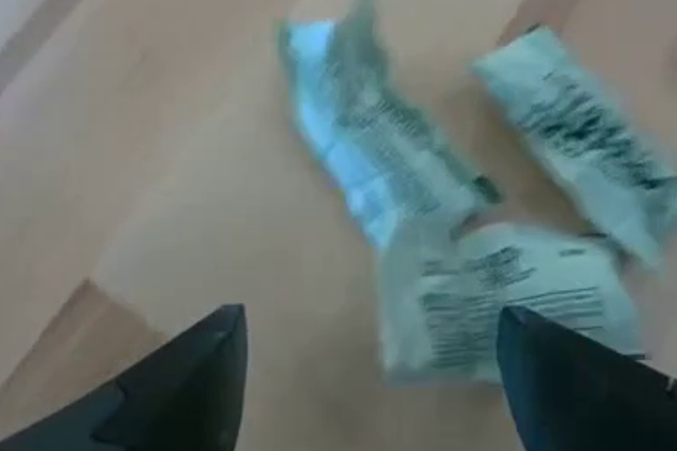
> Which side of the pale green packet located at <375, 138> would I tap, right or left as seen in the image, to move it closer to the green-white paper packet located at <604, 161>?
Options: left | right
left
> After exchanging the two side halves of this picture, would the left half contain the green-white paper packet located at <604, 161>?
Options: no | yes
yes
